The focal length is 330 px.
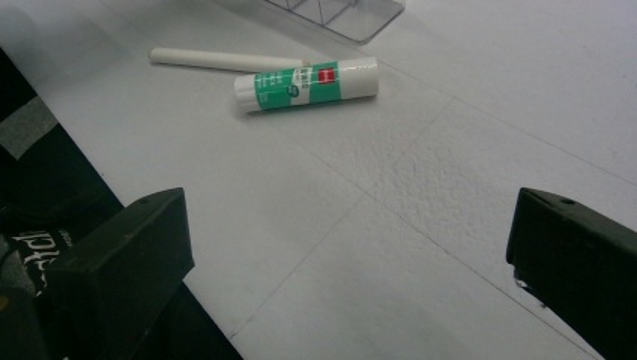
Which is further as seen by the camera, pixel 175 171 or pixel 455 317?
pixel 175 171

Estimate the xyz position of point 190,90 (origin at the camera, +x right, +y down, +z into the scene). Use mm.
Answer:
(-102, -71, 261)

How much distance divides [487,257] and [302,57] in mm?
193

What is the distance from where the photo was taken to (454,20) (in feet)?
0.831

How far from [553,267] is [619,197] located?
140mm

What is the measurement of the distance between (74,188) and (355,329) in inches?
9.49

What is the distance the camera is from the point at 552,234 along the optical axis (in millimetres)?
75

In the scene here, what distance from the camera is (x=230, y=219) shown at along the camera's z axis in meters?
0.199

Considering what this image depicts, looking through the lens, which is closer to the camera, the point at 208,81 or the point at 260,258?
the point at 260,258

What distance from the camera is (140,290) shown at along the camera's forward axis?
6.7 cm

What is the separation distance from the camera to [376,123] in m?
0.216

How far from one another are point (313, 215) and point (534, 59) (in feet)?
0.610

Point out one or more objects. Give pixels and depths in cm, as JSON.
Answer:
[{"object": "white stick", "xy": [218, 57], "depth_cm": 26.0}, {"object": "green-and-white glue stick", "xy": [305, 83], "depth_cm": 21.3}]

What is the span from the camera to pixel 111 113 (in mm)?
263

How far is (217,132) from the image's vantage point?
0.235m

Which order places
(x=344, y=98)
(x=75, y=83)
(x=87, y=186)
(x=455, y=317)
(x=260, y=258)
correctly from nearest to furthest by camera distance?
(x=455, y=317) → (x=260, y=258) → (x=344, y=98) → (x=87, y=186) → (x=75, y=83)

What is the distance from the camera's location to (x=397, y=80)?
9.14 inches

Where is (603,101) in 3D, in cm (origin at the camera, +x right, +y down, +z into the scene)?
(17.5, -4.8, 19.9)
